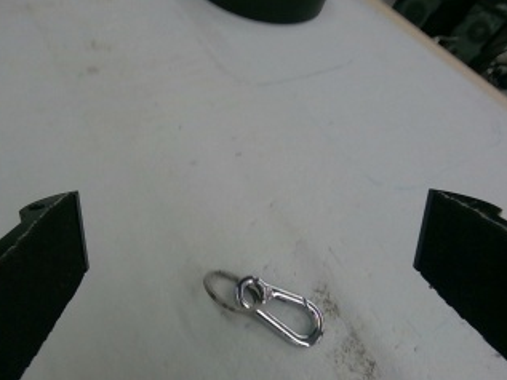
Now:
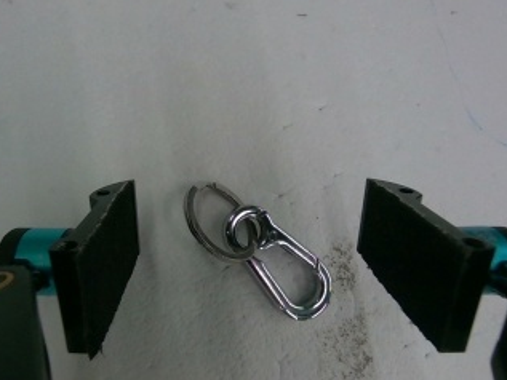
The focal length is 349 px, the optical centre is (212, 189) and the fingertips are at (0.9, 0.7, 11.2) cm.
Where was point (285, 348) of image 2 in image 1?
[308, 372]
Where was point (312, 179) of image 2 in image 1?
[282, 250]
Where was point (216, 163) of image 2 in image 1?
[216, 258]
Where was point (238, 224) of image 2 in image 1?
[244, 292]
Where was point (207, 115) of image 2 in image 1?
[199, 230]
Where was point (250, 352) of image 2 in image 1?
out of view
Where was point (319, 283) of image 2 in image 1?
[314, 318]
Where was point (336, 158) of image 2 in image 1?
[293, 232]
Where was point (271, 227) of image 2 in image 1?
[265, 286]
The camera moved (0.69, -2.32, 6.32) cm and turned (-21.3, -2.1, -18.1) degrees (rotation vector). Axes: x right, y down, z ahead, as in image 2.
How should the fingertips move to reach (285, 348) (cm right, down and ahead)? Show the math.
Match in image 1: (308, 372)
Lens distortion: small
Corrected for the turn = (308, 372) rotated by (21.3, 2.1, 18.1) degrees = (273, 250)
Shift in y = 250 − 348 = -98 px
Pixels from centre = 250 − 189 = 61 px
Depth = (focal length × move down − pixels from centre × move ahead) / shift = (349 × (-2.32) − 61 × 6.32) / (-98) = (-809.68 − 385.52) / (-98) = -1195.2 / (-98) = 12.2 cm
Right of the camera = (x − centre x) × depth / focal length = (285 − 212) × 12.2 / 349 = 2.6 cm
Down from the camera = (y − centre y) × depth / focal length = (348 − 189) × 12.2 / 349 = 5.6 cm
From the fingertips = (right, down, depth) − fingertips = (2.6, 5.6, 12.2) − (0.9, 0.7, 11.2) = (1.7, 4.9, 1.0) cm
Between the fingers? no
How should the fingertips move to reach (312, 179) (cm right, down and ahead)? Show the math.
Match in image 1: (282, 250)
Lens distortion: small
Corrected for the turn = (282, 250) rotated by (21.3, 2.1, 18.1) degrees = (293, 142)
Shift in y = 142 − 179 = -37 px
Pixels from centre = 142 − 189 = -47 px
Depth = (focal length × move down − pixels from centre × move ahead) / shift = (349 × (-2.32) − (-47) × 6.32) / (-37) = (-809.68 − (-297.04)) / (-37) = -512.64 / (-37) = 13.9 cm
Right of the camera = (x − centre x) × depth / focal length = (312 − 212) × 13.9 / 349 = 4.0 cm
Down from the camera = (y − centre y) × depth / focal length = (179 − 189) × 13.9 / 349 = -0.4 cm
From the fingertips = (right, down, depth) − fingertips = (4.0, -0.4, 13.9) − (0.9, 0.7, 11.2) = (3.1, -1.1, 2.7) cm
Between the fingers? no
